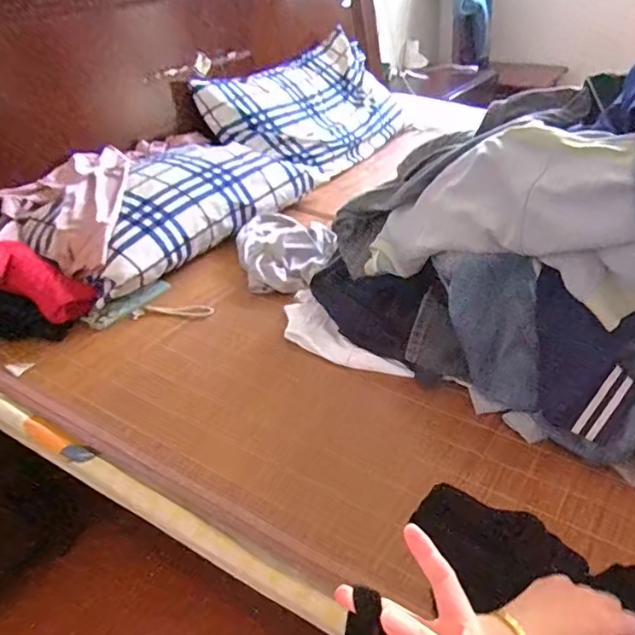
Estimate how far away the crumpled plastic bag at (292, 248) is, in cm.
108.4
